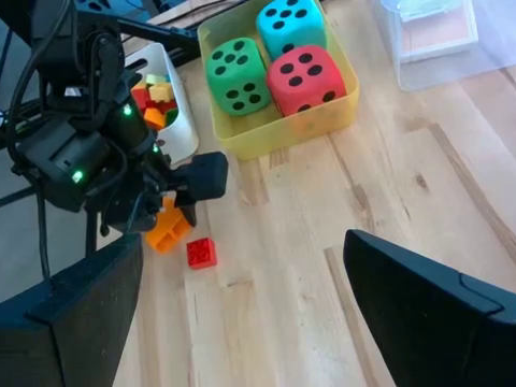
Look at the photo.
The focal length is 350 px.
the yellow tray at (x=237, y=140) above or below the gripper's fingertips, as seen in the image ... above
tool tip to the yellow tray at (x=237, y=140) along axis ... 0.357 m
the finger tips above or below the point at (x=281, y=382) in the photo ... above
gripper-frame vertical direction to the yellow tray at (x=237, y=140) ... down
